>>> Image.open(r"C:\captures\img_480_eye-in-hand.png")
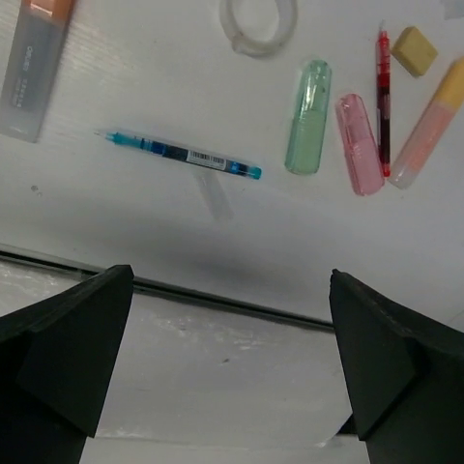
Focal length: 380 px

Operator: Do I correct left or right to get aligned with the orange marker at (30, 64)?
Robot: left
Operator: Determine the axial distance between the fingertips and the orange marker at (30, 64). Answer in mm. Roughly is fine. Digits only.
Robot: 146
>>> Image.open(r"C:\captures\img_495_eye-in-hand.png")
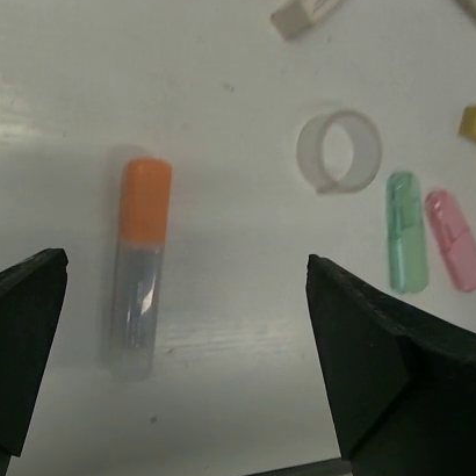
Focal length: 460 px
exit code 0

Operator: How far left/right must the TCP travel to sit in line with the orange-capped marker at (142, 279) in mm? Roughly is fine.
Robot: left: 27
